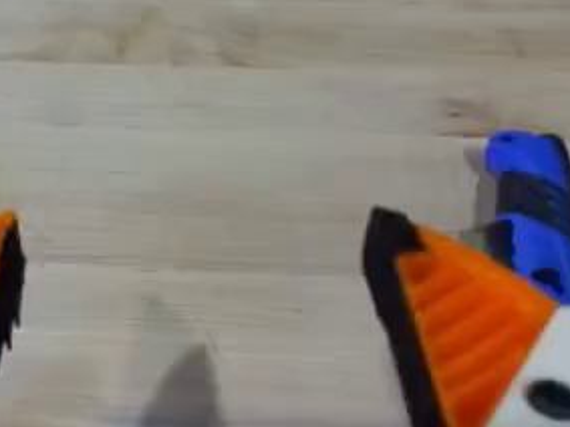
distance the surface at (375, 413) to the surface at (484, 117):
19.3 centimetres.
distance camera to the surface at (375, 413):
41.0 centimetres.
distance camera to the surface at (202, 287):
42.6 centimetres.
